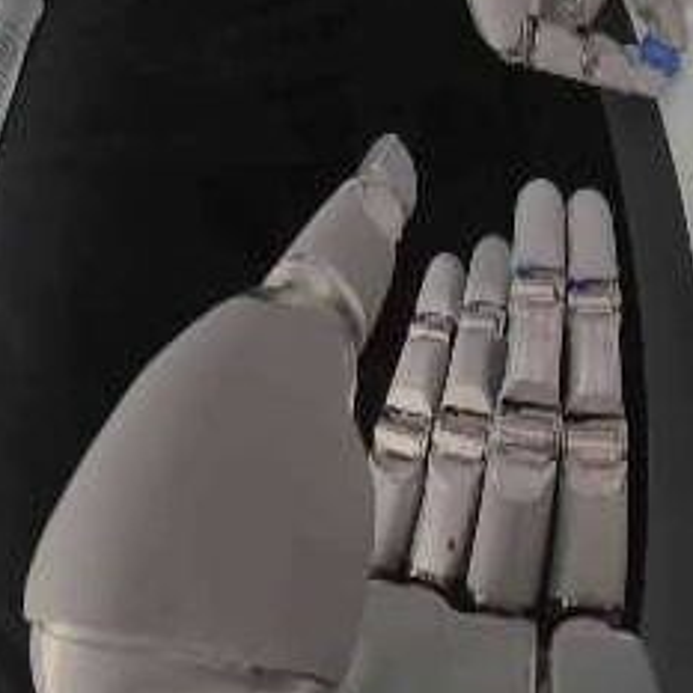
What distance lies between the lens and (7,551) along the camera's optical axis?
29.70 inches

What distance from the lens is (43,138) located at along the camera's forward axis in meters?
0.97

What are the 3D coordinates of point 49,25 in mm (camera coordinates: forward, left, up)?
(1133, 1164, 1026)

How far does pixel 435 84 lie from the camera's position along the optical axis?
667 millimetres

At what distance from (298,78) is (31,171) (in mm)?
889

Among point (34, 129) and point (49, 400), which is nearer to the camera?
point (49, 400)

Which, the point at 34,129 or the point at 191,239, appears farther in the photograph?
the point at 34,129

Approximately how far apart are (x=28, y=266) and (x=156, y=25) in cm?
64.3

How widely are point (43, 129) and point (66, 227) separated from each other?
411 mm

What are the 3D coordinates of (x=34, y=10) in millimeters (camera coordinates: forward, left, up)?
(1174, 1323, 1163)

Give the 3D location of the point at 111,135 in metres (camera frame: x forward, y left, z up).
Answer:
(0.872, 0.596, 0.435)

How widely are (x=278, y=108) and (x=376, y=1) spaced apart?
28.3 centimetres

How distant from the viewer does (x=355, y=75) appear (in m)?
0.71

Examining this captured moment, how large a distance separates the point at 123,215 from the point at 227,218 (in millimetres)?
288

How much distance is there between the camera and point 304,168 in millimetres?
708

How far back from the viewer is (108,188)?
2.741 ft

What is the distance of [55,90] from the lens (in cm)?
100.6

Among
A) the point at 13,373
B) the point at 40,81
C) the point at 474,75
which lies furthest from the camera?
the point at 40,81

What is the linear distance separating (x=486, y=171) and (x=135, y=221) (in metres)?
0.71

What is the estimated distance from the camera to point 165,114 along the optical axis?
82.9cm

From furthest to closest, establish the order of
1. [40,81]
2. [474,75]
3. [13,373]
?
1. [40,81]
2. [13,373]
3. [474,75]

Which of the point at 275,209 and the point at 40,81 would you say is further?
the point at 40,81

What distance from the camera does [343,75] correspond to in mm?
721
